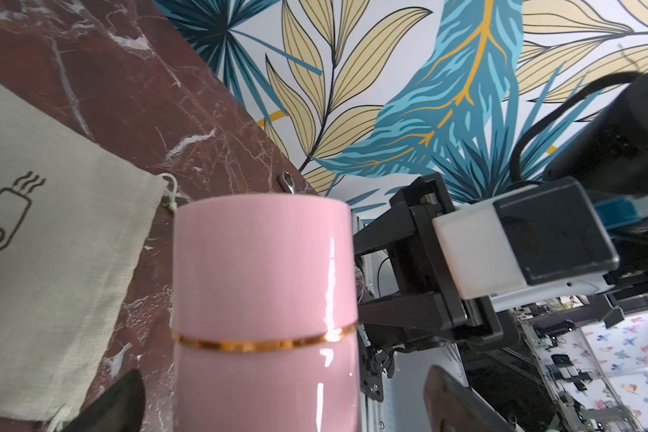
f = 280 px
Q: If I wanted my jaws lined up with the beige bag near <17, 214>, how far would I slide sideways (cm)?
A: I'd say 20.4 cm to the left.
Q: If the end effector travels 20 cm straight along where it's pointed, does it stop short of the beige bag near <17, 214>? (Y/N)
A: N
